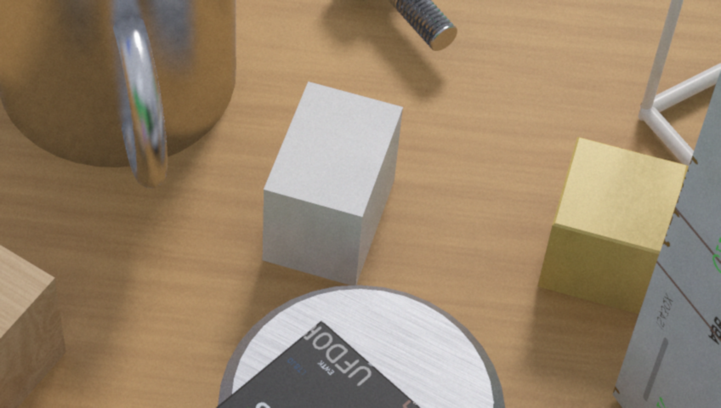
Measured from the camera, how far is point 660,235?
57.9 cm

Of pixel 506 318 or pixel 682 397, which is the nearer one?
pixel 682 397

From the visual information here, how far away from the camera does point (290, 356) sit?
393mm

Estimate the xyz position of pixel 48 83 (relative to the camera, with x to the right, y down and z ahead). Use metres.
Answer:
(-0.101, -0.039, 0.597)

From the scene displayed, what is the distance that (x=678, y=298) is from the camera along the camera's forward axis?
52.0 cm

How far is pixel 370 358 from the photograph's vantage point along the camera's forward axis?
21.64 inches

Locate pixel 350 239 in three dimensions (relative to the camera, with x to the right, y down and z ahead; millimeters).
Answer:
(-3, 11, 584)

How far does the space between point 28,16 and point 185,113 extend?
7.0 cm

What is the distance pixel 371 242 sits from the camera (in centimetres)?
61.4

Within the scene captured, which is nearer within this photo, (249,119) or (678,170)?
(678,170)

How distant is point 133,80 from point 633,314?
0.181 m

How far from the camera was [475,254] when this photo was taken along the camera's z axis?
0.616m

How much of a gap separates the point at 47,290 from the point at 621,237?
178mm

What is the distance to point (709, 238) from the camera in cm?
49.1

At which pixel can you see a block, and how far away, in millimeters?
(610, 224), 580 millimeters

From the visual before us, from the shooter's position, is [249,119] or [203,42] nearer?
[203,42]

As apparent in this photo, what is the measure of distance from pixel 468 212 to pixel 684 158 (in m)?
0.077

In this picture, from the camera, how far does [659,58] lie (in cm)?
62.2
